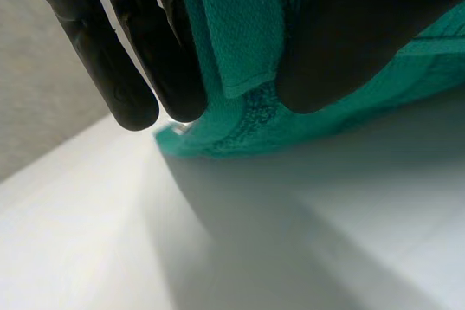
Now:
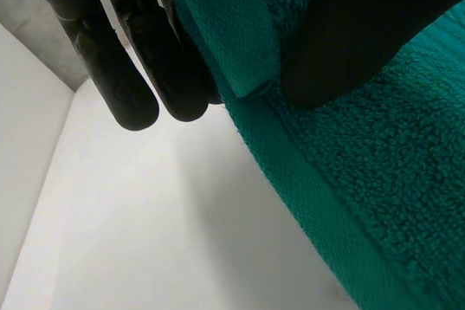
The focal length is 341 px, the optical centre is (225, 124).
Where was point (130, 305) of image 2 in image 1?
out of view
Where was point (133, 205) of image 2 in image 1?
out of view
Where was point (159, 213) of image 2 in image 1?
out of view
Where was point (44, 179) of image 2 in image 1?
out of view
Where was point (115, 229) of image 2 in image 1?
out of view
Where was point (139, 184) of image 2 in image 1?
out of view
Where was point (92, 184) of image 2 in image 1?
out of view
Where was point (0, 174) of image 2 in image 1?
out of view
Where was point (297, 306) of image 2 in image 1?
out of view
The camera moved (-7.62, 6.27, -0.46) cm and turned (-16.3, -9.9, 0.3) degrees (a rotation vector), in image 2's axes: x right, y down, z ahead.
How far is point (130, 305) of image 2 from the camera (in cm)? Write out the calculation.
In image 1: out of view, so can't triangulate
Estimated depth: about 20.6 cm
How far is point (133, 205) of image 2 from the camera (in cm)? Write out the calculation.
In image 1: out of view, so can't triangulate
Estimated depth: about 27.5 cm
